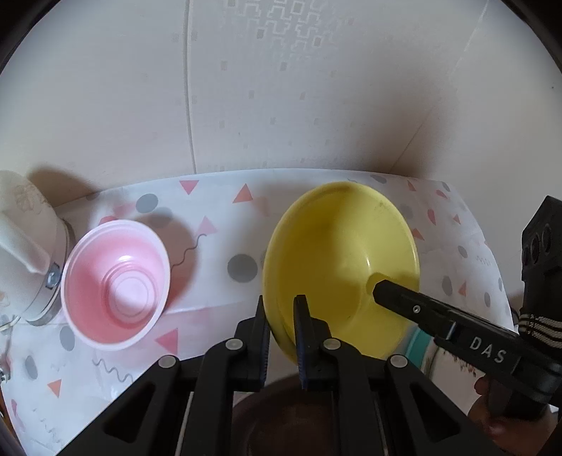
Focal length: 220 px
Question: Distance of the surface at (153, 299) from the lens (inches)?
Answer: The camera is 7.1 in from the surface at (153, 299).

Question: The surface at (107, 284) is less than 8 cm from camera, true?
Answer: no

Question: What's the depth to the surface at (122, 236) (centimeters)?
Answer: I'd estimate 17.1 cm.

